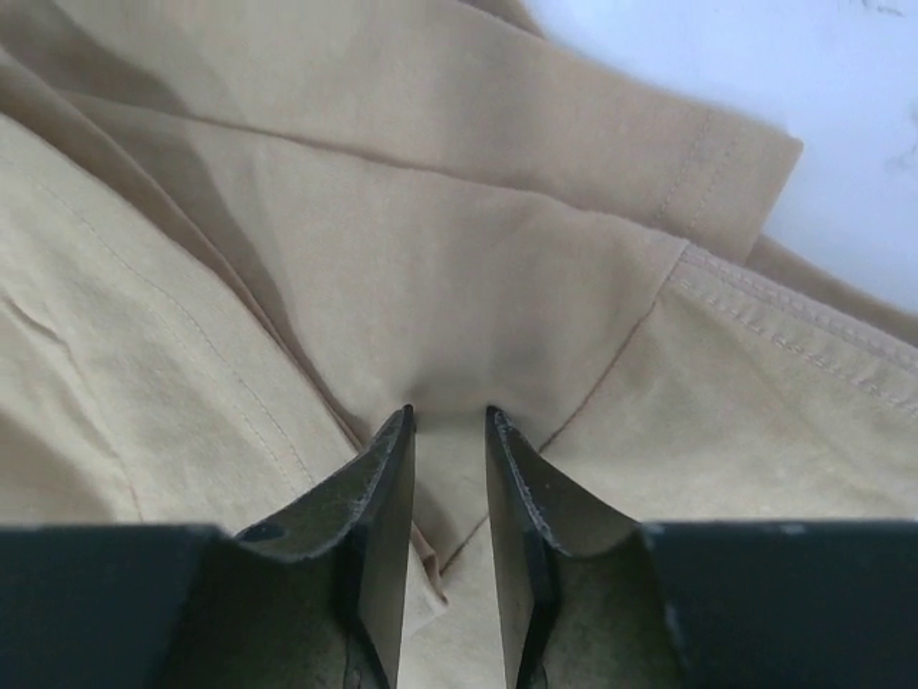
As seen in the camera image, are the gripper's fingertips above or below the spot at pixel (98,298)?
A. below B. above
A.
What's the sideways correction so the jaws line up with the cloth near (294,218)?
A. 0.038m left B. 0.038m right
A.
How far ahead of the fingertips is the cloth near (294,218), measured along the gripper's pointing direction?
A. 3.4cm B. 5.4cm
A.
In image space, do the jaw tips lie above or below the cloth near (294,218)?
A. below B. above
A.
